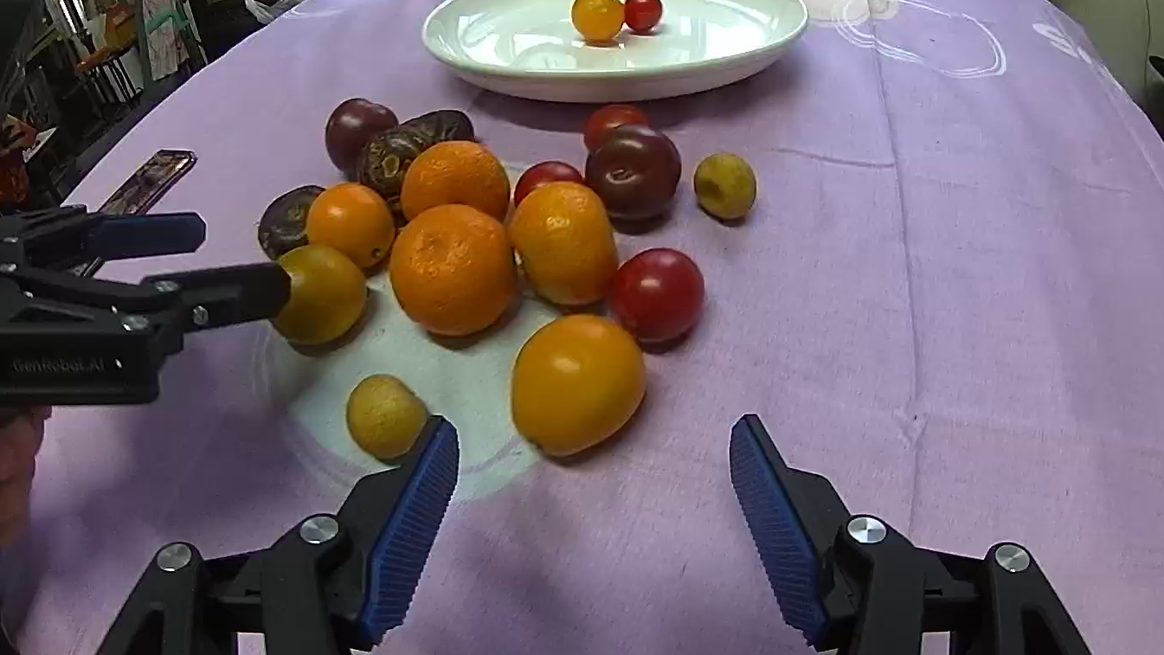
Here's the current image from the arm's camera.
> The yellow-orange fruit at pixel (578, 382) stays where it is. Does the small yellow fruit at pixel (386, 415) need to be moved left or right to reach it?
Right.
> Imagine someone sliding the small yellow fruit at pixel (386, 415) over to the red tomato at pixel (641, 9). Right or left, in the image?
Right.
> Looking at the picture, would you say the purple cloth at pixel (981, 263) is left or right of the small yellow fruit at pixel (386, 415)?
Right.
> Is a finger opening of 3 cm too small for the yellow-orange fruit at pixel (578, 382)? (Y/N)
Y.
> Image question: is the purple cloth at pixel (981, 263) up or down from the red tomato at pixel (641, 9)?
Down.
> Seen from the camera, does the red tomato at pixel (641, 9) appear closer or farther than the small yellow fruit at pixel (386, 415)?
Farther.
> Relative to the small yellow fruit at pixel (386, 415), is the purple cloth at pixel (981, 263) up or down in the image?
Up.
